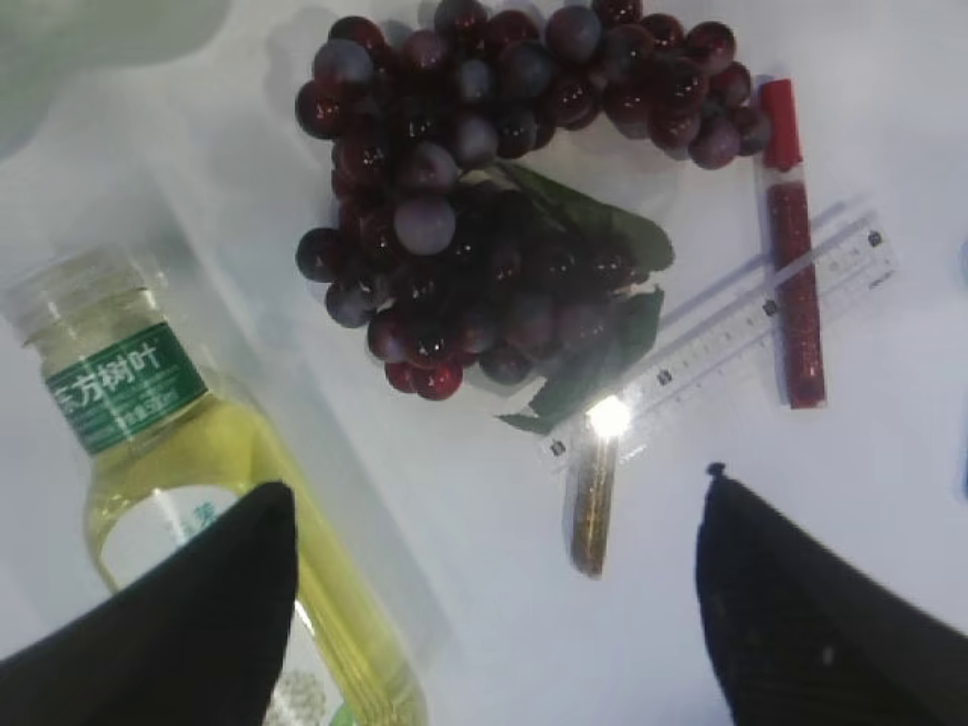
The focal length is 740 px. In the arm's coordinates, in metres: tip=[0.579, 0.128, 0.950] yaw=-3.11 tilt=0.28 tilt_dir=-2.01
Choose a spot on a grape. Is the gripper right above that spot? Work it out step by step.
Grape: at (469, 227)
Spot straight below the gripper: (441, 385)
Offset right in the picture ≈ 0.008 m
Offset up in the picture ≈ 0.053 m
Picture right, in the arm's axes = (cos(yaw), sin(yaw)) = (cos(-3.11), sin(-3.11)) = (-1.000, -0.032)
Picture up, in the arm's axes = (-sin(yaw), cos(yaw)) = (0.032, -1.000)
Move = offset right × picture right + offset up × picture up = 0.008 × (-1.000, -0.032) + 0.053 × (0.032, -1.000) = (-0.006, -0.053) m
New position = tip + move = (0.579, 0.128) + (-0.006, -0.053) = (0.573, 0.075) m
Length of the move = √((-0.006)² + (-0.053)²) = 0.053 m
Lined up (within 0.02 m)? 0.053 ≥ 0.02, so no
